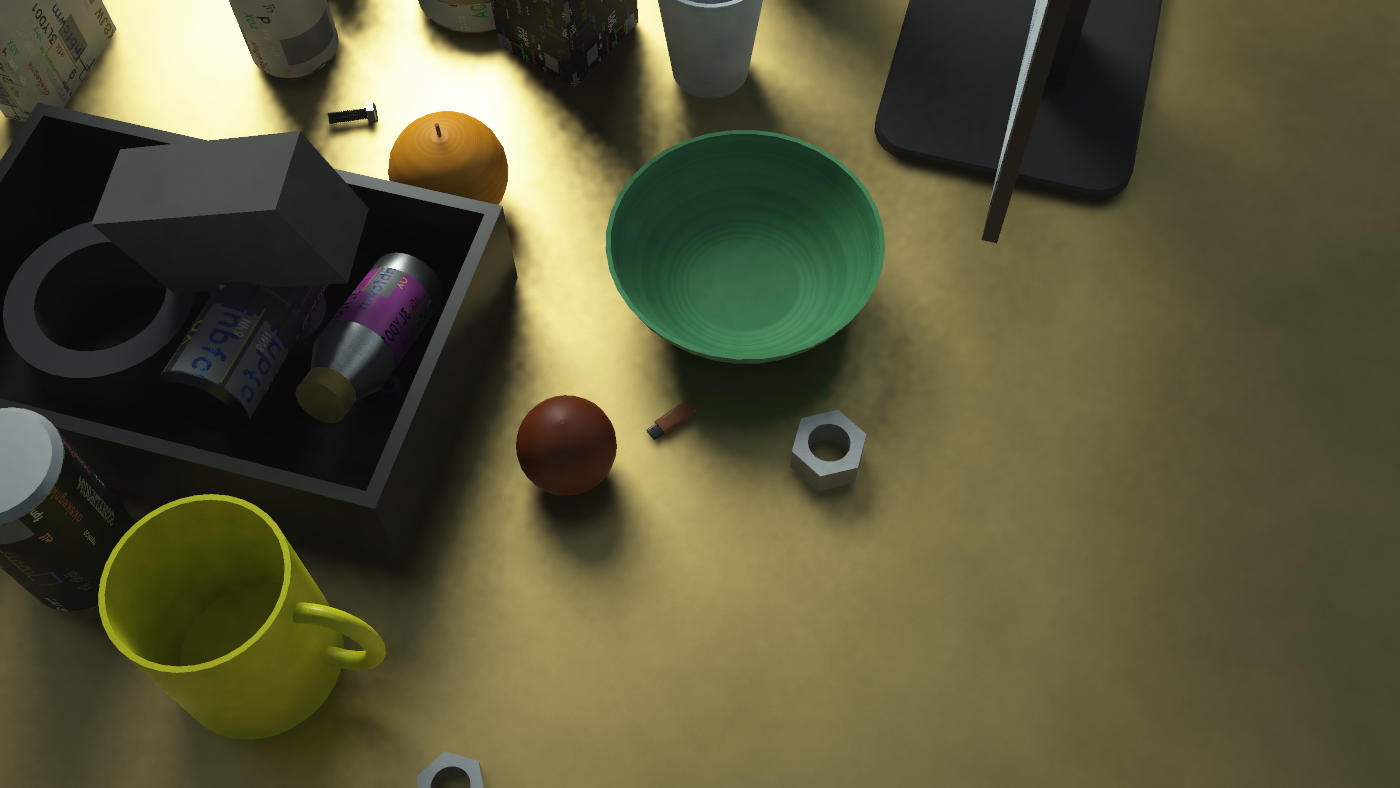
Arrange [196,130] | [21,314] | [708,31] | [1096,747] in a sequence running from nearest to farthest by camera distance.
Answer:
1. [1096,747]
2. [21,314]
3. [708,31]
4. [196,130]

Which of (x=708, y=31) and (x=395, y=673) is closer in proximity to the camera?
(x=395, y=673)

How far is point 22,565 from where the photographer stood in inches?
28.49

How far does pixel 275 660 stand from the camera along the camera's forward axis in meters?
0.69

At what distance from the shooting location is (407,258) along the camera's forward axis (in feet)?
2.77

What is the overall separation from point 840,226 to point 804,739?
315mm

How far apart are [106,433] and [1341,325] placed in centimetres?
72.1

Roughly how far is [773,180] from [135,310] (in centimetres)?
40.4

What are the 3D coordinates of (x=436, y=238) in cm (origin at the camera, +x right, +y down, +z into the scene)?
(-16.0, -9.4, 86.2)

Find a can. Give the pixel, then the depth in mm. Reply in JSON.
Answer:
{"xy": [53, 514], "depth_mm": 702}

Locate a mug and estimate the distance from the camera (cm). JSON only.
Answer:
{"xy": [217, 601], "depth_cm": 78.4}

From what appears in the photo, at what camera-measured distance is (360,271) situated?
0.89 metres

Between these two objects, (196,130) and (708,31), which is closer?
(708,31)

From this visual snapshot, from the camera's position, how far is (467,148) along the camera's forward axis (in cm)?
86.0

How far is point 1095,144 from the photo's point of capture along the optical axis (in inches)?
36.54

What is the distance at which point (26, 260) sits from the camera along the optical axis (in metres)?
0.84

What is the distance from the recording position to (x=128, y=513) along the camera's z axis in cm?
79.2

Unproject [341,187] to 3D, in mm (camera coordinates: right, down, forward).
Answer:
(-198, -114, 784)

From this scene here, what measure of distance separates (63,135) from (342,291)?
195 millimetres
